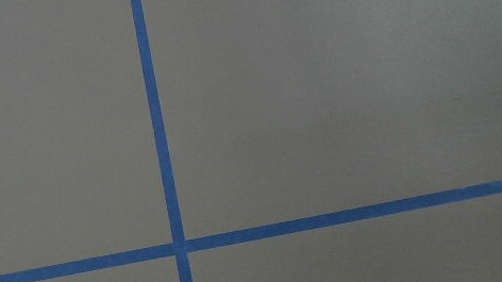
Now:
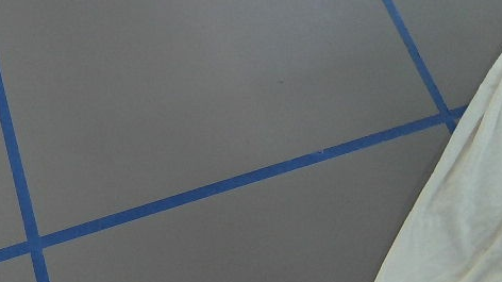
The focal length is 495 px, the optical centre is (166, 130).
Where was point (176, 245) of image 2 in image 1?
[328, 267]
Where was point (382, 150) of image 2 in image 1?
out of view
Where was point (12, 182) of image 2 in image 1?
[160, 180]
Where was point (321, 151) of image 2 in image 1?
[500, 182]
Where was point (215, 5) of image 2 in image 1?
[384, 8]
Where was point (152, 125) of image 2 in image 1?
[308, 134]
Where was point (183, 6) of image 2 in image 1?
[348, 7]
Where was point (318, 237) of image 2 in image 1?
[491, 279]
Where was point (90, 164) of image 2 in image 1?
[241, 170]
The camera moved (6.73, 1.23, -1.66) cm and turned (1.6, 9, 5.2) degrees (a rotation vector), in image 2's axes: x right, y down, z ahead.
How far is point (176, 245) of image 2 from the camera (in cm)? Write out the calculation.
In image 1: (328, 267)
Lens distortion: small
With the camera's turn undone = (328, 267) rotated by (-1.6, -9, -5.2) degrees = (258, 265)
Disparity in x = 258 - 176 = 82 px
Pixels from centre = 258 - 166 = 92 px
Depth = (focal length * move right - pixels from centre * move ahead) / disparity = (495 * 6.73 - 92 * (-1.66)) / 82 = (3331.35 - (-152.72)) / 82 = 3484.07 / 82 = 42.5 cm
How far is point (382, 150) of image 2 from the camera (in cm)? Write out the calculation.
In image 1: out of view, so can't triangulate
Depth ~ 46.2 cm
